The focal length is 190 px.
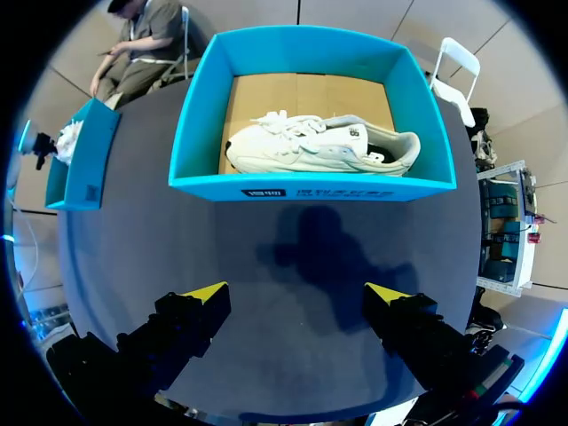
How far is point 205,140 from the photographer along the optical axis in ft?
0.819

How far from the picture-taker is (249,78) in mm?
322

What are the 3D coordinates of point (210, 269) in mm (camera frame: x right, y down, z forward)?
(-158, 94, 309)

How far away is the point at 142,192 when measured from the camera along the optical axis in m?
0.311

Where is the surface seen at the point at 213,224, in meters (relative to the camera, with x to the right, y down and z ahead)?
(-0.150, 0.011, 0.314)

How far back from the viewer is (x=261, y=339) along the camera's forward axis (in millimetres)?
306

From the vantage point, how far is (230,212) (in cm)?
31.6

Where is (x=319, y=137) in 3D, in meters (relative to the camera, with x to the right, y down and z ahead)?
(0.029, -0.104, 0.223)

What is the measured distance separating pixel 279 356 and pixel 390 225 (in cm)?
34.3

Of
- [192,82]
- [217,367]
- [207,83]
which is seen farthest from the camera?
[217,367]

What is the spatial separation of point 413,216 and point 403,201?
0.149 feet

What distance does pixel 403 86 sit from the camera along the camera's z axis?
260mm

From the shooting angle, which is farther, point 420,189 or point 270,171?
point 270,171

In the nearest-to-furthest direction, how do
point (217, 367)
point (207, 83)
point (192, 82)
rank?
point (192, 82)
point (207, 83)
point (217, 367)

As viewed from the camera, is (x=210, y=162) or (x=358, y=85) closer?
(x=210, y=162)

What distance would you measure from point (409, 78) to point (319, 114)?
0.205 meters

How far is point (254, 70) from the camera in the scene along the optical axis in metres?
0.310

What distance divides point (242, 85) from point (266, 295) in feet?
1.418

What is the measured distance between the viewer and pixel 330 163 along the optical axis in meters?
0.233

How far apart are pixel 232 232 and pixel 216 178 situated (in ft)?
0.507

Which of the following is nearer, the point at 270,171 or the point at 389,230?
the point at 270,171

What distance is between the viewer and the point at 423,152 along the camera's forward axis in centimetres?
25.2

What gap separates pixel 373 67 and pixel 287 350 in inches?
24.47
